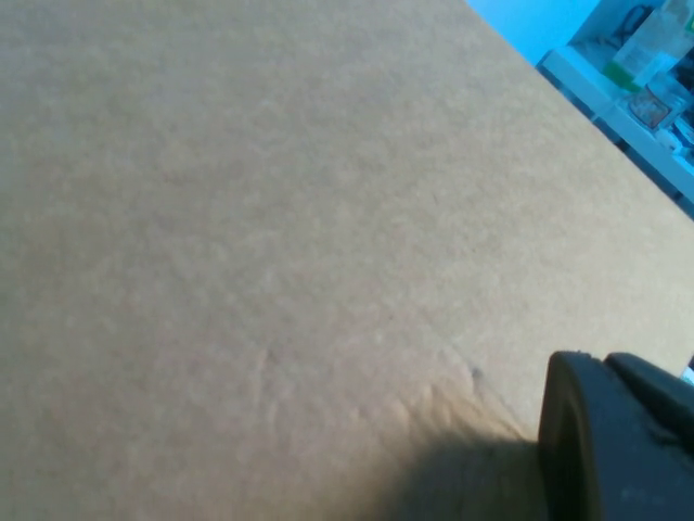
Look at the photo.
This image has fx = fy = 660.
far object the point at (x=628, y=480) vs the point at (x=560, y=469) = point at (x=560, y=469)
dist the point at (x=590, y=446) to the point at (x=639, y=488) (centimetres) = 1.0
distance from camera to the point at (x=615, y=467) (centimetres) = 8.2
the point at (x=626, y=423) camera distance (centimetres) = 9.2
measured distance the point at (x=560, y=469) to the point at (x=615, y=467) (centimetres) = 2.4
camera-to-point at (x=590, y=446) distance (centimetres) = 8.6
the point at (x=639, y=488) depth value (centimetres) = 7.7
